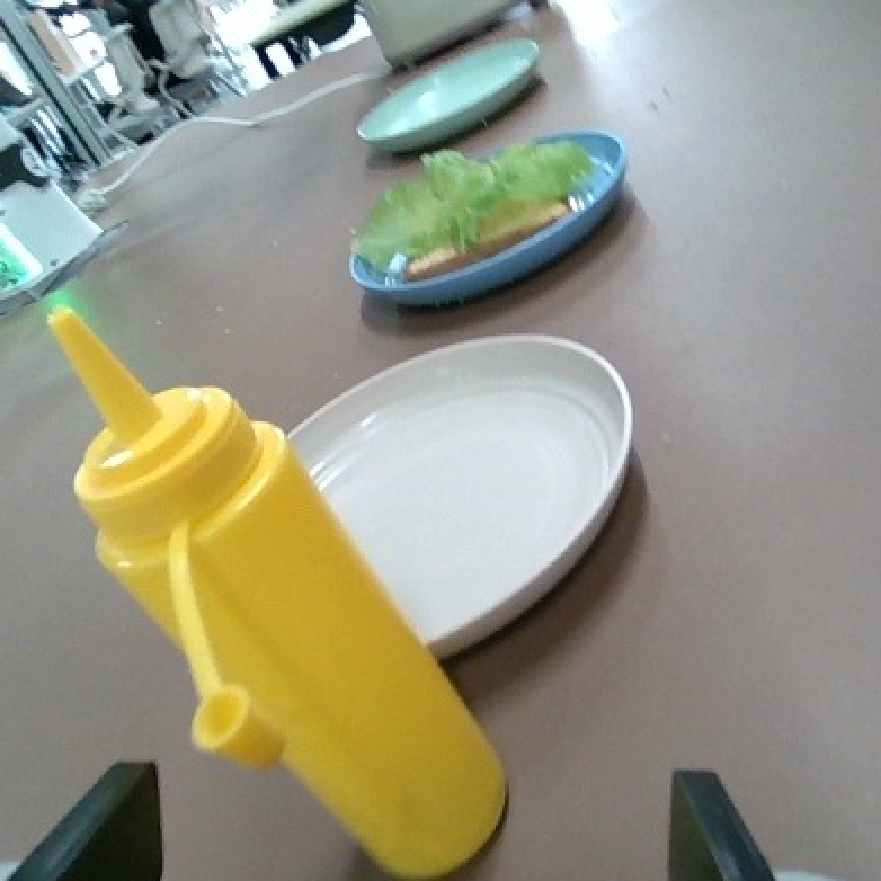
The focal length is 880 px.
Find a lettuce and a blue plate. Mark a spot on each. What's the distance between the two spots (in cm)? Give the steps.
Lettuce: at (463, 197), depth ≈ 56.8 cm
Blue plate: at (454, 287), depth ≈ 51.9 cm
Difference in the image plane ≈ 6.9 cm
Depth difference = 56.8 - 51.9 = 4.9 cm
Straight-line distance = sqrt(difference in the image plane^2 + depth difference^2) = sqrt(6.9^2 + 4.9^2) = 8.5 cm
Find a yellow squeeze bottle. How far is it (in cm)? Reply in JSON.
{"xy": [318, 681], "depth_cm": 18.9}
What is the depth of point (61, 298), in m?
0.971
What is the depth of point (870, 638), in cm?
25.0
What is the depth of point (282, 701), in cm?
18.6
